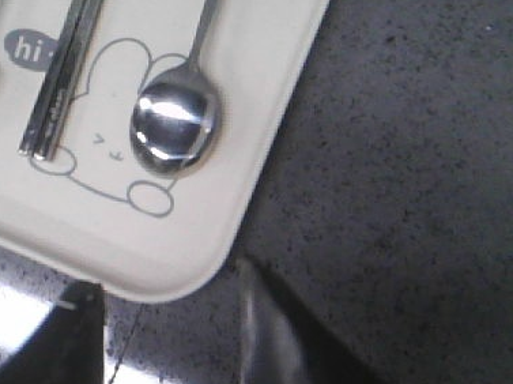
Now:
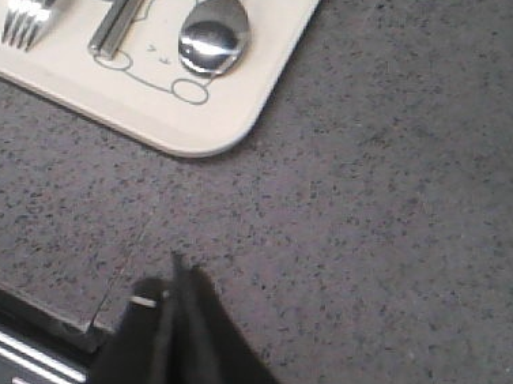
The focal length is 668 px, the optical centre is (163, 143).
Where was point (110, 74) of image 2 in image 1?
[52, 182]
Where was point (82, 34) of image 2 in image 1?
[11, 126]
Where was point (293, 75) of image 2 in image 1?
[277, 159]
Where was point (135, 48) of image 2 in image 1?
[78, 140]
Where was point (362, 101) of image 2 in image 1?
[364, 190]
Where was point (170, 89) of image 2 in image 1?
[126, 197]
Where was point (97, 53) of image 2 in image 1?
[32, 157]
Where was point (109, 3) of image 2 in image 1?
[40, 75]
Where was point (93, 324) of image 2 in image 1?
out of view
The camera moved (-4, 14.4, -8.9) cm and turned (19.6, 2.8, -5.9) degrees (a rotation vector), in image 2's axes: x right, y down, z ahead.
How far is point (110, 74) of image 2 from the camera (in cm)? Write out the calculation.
In image 1: (52, 182)
Lens distortion: small
Without the rotation = (52, 182) rotated by (-19.6, -2.8, 5.9) degrees = (-9, 412)
Parallax in y = 412 - 74 = 338 px
Pixels from centre = 412 - 143 = 269 px
Depth = (focal length * move down - pixels from centre * move ahead) / parallax = (668 * 14.4 - 269 * (-8.9)) / 338 = (9619.2 - (-2394.1)) / 338 = 12013.3 / 338 = 35.5 cm
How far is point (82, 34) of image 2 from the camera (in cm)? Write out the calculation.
In image 1: (11, 126)
Lens distortion: small
Without the rotation = (11, 126) rotated by (-19.6, -2.8, 5.9) degrees = (-42, 344)
Parallax in y = 344 - 34 = 310 px
Pixels from centre = 344 - 143 = 201 px
Depth = (focal length * move down - pixels from centre * move ahead) / parallax = (668 * 14.4 - 201 * (-8.9)) / 310 = (9619.2 - (-1788.9)) / 310 = 11408.1 / 310 = 36.8 cm
